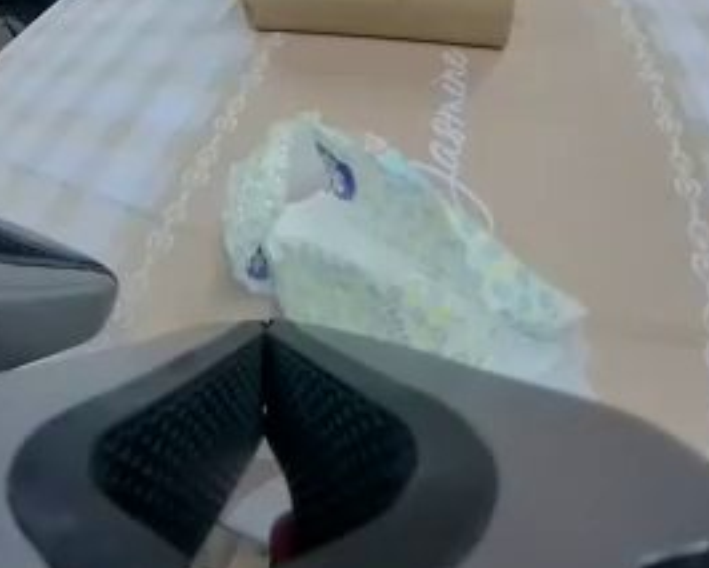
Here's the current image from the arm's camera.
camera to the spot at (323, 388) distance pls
9.4 centimetres
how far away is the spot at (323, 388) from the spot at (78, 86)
39.0 centimetres
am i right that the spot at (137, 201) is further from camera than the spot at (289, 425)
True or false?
true
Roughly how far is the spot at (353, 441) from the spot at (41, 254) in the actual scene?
12.3 centimetres
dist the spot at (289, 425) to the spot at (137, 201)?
20.6 centimetres
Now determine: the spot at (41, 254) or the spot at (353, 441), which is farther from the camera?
the spot at (41, 254)
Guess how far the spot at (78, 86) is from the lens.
30.1 centimetres
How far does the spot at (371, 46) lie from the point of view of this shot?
29.0 centimetres
